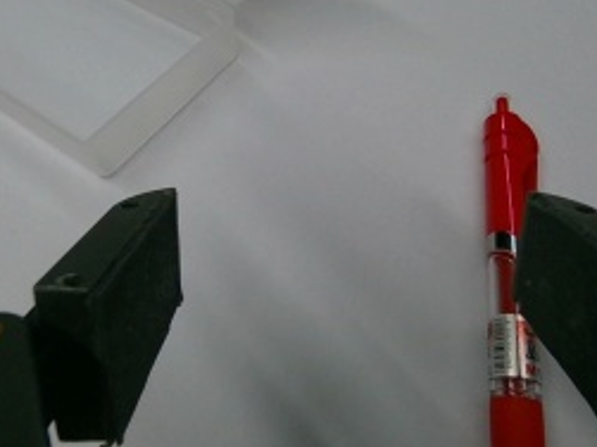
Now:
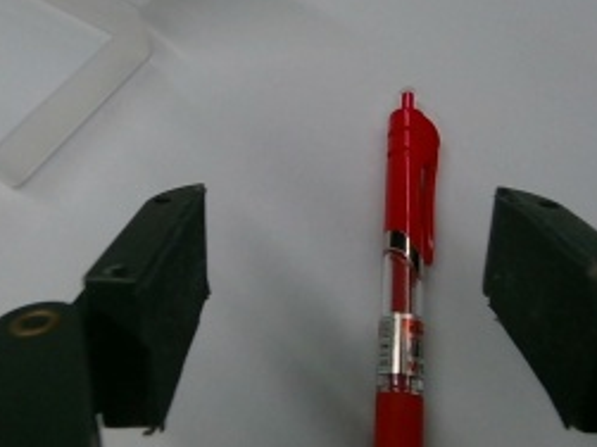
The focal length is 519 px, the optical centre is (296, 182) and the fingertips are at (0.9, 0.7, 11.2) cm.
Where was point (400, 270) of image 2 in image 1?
[509, 272]
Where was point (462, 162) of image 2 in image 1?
[561, 168]
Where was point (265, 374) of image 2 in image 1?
[366, 375]
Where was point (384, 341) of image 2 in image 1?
[497, 343]
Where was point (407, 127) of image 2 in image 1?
[504, 131]
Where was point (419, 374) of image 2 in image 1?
[537, 378]
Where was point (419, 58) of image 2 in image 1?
[511, 68]
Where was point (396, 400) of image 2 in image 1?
[512, 404]
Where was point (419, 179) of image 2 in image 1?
[521, 182]
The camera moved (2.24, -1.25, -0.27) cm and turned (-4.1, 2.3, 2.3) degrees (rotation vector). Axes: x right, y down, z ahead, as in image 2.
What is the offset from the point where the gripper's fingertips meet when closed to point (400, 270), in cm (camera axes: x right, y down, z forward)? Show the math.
Match in image 1: (509, 272)
Lens distortion: small
With the camera's turn undone = (509, 272) rotated by (4.1, -2.3, -2.3) degrees = (486, 225)
Disparity in x = 486 - 400 = 86 px
Pixels from centre = 486 - 296 = 190 px
Depth = (focal length × move right - pixels from centre × move ahead) / disparity = (519 × 2.24 - 190 × (-0.27)) / 86 = (1162.56 - (-51.3)) / 86 = 1213.86 / 86 = 14.1 cm
Right of the camera = (x - centre x) × depth / focal length = (400 - 296) × 14.1 / 519 = 2.8 cm
Down from the camera = (y - centre y) × depth / focal length = (270 - 182) × 14.1 / 519 = 2.4 cm
Offset = (right, down, depth) - fingertips = (2.8, 2.4, 14.1) - (0.9, 0.7, 11.2) = (1.9, 1.7, 2.9) cm
If I closed now, would that point be between the fingertips? no
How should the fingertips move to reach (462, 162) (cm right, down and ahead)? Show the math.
Match in image 1: (561, 168)
Lens distortion: small
With the camera's turn undone = (561, 168) rotated by (4.1, -2.3, -2.3) degrees = (535, 121)
Disparity in x = 535 - 462 = 73 px
Pixels from centre = 535 - 296 = 239 px
Depth = (focal length × move right - pixels from centre × move ahead) / disparity = (519 × 2.24 - 239 × (-0.27)) / 73 = (1162.56 - (-64.53)) / 73 = 1227.09 / 73 = 16.8 cm
Right of the camera = (x - centre x) × depth / focal length = (462 - 296) × 16.8 / 519 = 5.4 cm
Down from the camera = (y - centre y) × depth / focal length = (162 - 182) × 16.8 / 519 = -0.6 cm
Offset = (right, down, depth) - fingertips = (5.4, -0.6, 16.8) - (0.9, 0.7, 11.2) = (4.5, -1.3, 5.6) cm
If I closed now, would that point be between the fingertips? no
